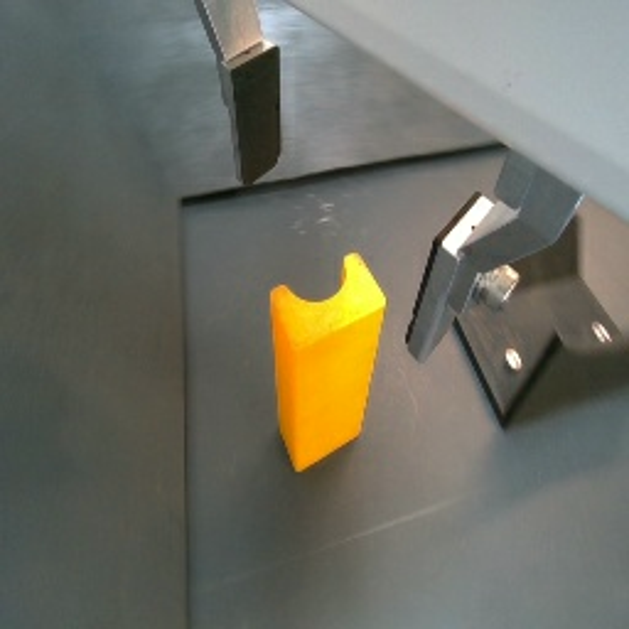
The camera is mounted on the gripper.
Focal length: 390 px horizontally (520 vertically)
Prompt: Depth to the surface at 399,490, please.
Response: About 237 mm from the camera.

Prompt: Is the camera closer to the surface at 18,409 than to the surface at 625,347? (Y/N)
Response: Y

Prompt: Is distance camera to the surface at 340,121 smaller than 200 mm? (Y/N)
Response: N

